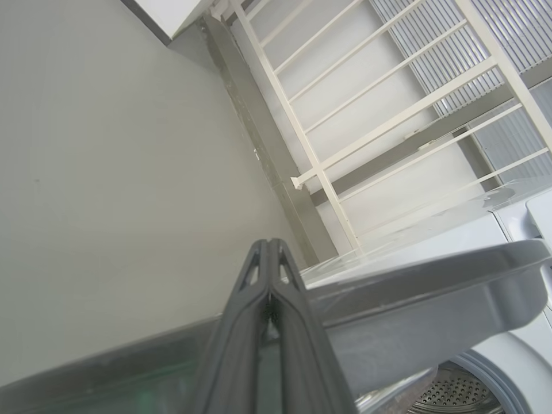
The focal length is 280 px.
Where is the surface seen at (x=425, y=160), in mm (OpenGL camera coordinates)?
(593, 181, -1110)

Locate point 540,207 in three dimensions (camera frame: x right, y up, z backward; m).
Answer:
(0.309, -0.001, -0.316)

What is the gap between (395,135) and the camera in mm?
1141

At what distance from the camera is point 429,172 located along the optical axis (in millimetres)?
1108

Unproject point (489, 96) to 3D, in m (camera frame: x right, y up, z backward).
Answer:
(0.762, 0.393, -0.992)

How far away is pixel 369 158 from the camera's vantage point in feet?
3.901

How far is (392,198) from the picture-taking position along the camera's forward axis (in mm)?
1168

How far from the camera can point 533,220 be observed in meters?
0.319

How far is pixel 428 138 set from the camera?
1.088 metres

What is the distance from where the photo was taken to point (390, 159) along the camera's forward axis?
1.151m

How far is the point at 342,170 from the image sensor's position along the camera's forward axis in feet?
4.050

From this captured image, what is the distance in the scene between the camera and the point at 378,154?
3.845ft

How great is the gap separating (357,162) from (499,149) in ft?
1.639
